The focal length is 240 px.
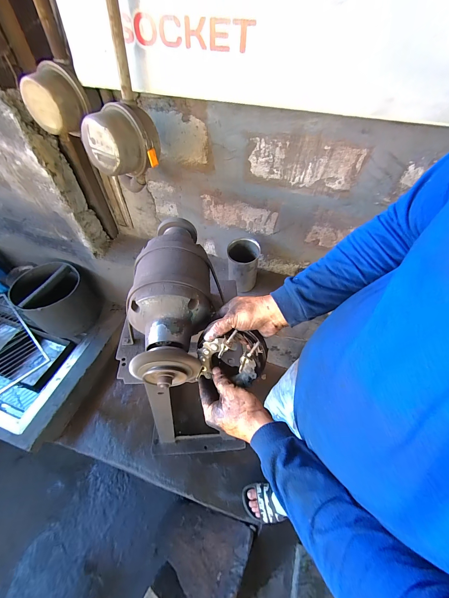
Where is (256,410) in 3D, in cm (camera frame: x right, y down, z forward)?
(4.8, 16.5, 36.7)

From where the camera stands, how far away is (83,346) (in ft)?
4.29

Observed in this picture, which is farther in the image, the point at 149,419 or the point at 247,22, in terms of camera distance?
the point at 149,419

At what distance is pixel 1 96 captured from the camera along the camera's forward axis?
67.7 cm

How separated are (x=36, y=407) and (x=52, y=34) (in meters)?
1.33

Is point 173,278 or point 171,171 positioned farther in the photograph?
point 171,171

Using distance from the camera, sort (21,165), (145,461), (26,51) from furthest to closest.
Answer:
(145,461) → (21,165) → (26,51)

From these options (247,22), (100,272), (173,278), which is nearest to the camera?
(173,278)

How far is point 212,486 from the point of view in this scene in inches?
41.36

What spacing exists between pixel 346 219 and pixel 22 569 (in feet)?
8.03

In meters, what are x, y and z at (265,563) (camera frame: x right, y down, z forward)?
(0.154, 0.974, 0.928)

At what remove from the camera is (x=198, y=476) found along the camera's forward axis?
107.3cm

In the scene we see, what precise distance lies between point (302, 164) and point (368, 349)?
674 mm

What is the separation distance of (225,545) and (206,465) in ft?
0.91

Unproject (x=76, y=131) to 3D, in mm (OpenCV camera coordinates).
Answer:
(-470, -535, 761)

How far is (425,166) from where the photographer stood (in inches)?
24.68

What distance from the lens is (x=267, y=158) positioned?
741 mm

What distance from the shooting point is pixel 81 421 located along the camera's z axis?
3.818 ft

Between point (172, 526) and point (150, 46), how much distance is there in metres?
2.00

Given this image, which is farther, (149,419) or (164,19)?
(149,419)

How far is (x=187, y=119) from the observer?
0.73 meters

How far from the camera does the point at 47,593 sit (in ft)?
4.54

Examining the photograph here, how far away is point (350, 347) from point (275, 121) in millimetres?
678
